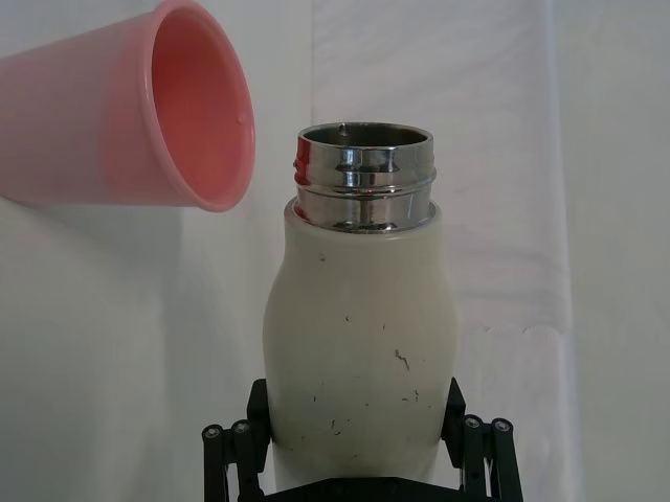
**Question:** depth of the thermos near (361, 346)
In meters, please. A rough figure will do.
**Answer:** 0.12

**Question:** Okay, pixel (447, 241) versus pixel (60, 424): which one's closer to the camera?
**Answer:** pixel (60, 424)

**Question:** Say the depth of pixel (251, 455). In meters, please. A rough figure will do.
**Answer:** 0.14

**Question:** Compute the depth of pixel (129, 37) in camera coordinates. In meters, please. A rough figure will do.
**Answer:** 0.11

